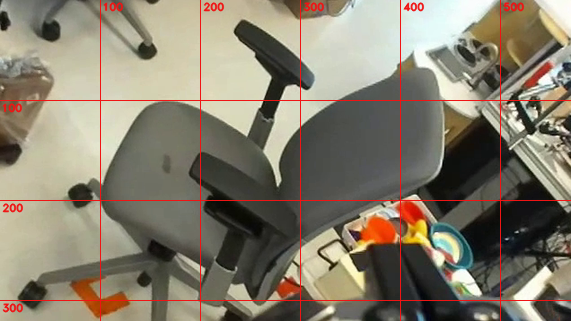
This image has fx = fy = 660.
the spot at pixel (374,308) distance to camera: 0.13 m
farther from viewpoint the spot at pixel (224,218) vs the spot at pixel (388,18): the spot at pixel (388,18)
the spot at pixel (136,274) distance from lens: 2.02 m
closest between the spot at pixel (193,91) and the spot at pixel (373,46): the spot at pixel (193,91)
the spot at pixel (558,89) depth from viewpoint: 2.59 m
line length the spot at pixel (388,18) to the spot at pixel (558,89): 1.88 m
